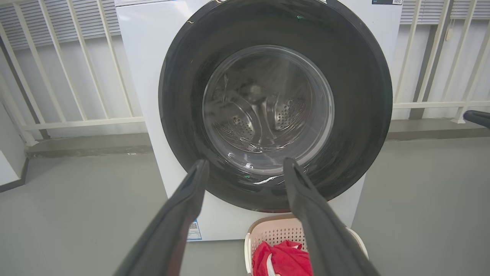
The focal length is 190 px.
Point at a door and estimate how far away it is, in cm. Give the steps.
Location: (363, 96)
Endpoints: (159, 106), (391, 106)
Size in the image = 391 − 159 = 232 px
Actual size ≈ 48.9 cm
Distance from the camera = focal length × actual size ÷ size in the image = 190 × 48.9 ÷ 232 = 40.0 cm
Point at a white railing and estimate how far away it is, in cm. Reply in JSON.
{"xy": [76, 122], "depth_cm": 133.2}
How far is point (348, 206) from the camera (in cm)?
57.2
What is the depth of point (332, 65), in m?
0.389
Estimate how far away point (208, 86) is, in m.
0.437
